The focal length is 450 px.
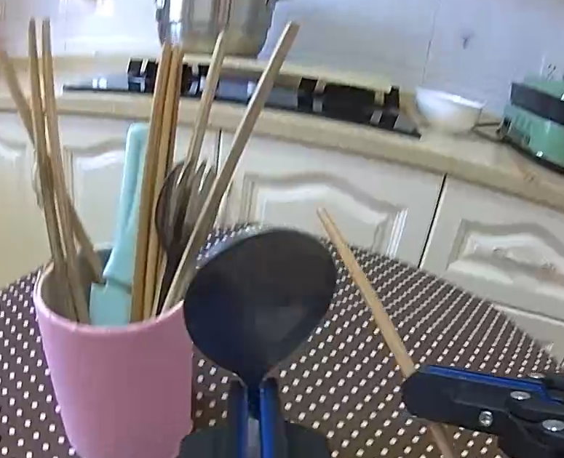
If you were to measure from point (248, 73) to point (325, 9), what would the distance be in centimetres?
45.2

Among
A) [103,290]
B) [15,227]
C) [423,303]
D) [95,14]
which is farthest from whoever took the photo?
[95,14]

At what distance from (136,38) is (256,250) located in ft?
4.436

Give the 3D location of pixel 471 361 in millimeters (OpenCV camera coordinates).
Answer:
(185, 123, 393)

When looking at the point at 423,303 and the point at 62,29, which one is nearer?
the point at 423,303

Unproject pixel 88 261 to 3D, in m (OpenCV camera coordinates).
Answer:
(-0.098, 0.015, 0.213)

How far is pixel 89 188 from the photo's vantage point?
85.7 centimetres

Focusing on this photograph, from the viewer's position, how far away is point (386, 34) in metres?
1.154

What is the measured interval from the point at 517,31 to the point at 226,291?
4.369ft

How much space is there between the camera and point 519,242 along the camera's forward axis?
76.9cm

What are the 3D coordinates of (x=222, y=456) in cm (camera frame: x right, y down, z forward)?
(-1.2, 4.9, 8.8)

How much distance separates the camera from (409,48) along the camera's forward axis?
1.159 m

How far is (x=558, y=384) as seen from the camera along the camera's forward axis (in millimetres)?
135

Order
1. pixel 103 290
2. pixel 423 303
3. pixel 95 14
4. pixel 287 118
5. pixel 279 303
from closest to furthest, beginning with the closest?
pixel 279 303 < pixel 103 290 < pixel 423 303 < pixel 287 118 < pixel 95 14

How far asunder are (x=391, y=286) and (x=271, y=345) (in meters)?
0.402

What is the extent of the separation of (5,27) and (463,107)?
1.475 meters

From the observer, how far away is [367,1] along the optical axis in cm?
112.6

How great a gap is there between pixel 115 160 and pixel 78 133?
98mm

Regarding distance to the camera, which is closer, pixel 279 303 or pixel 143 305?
pixel 279 303

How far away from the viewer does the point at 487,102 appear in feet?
3.851

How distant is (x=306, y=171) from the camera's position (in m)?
0.780

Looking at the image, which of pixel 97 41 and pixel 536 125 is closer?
pixel 536 125

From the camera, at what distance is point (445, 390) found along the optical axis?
15.7 centimetres
